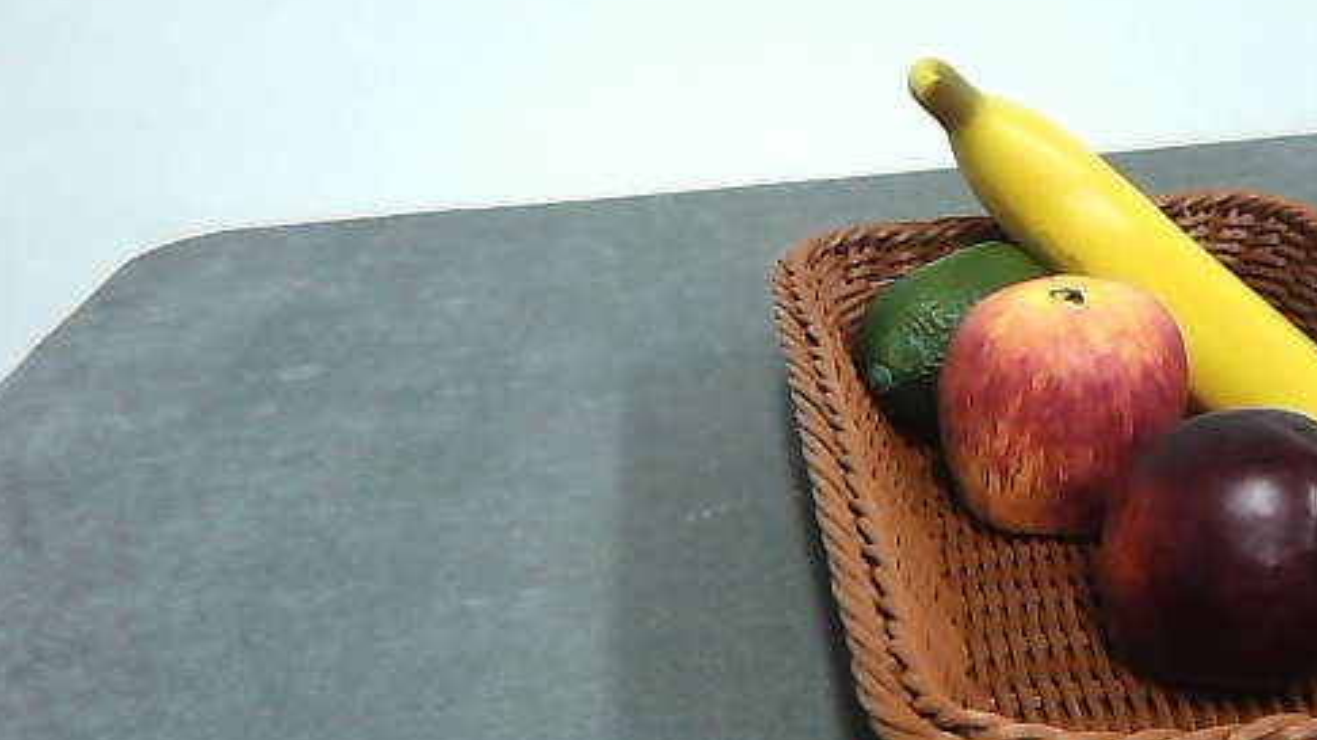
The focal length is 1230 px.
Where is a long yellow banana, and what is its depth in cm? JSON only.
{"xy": [1155, 258], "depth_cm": 38.3}
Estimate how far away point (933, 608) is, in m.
0.305
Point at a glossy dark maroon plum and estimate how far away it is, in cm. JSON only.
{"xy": [1242, 548], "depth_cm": 26.2}
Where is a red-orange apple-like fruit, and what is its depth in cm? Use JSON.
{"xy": [1060, 399], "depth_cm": 32.3}
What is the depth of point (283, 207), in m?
0.680
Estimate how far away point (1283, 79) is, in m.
0.702
